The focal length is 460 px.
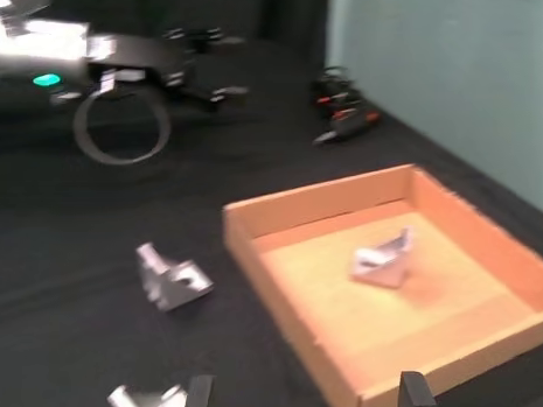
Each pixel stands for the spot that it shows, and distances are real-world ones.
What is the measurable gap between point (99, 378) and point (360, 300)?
196 millimetres

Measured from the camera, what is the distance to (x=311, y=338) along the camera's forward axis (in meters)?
0.283

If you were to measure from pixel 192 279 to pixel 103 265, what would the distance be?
3.00 inches

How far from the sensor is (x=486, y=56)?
2.664 feet

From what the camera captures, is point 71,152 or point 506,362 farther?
point 71,152

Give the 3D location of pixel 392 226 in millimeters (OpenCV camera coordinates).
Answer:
(116, 23, 439)

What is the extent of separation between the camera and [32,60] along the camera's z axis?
40.7 centimetres

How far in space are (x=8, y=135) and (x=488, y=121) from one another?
761 millimetres

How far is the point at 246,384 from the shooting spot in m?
0.290

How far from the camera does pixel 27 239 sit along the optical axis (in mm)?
390

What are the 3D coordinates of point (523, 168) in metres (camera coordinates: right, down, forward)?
(0.433, -0.060, 0.787)

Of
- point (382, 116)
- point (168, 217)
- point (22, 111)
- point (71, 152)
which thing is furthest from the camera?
point (382, 116)

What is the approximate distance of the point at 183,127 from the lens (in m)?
0.581

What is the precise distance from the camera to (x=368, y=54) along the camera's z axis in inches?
43.33

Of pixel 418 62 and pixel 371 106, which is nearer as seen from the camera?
pixel 371 106

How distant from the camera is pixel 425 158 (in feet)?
1.833

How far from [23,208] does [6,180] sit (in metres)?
0.058

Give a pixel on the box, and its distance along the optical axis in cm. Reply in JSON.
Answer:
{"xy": [297, 197], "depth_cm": 41.1}
